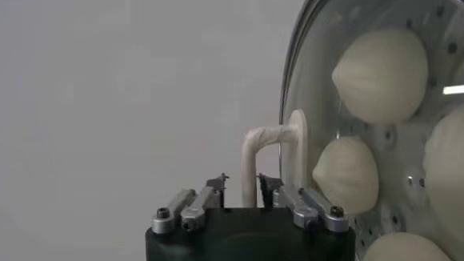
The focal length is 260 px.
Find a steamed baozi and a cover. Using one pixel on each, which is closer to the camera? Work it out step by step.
Steamed baozi: at (379, 75), depth ≈ 18.2 cm
Cover: at (311, 69), depth ≈ 26.6 cm
Comparison: 18.2 < 26.6
Closer to the camera: steamed baozi
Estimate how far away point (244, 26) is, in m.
0.489
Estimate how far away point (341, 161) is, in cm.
25.0
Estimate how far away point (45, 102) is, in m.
0.462
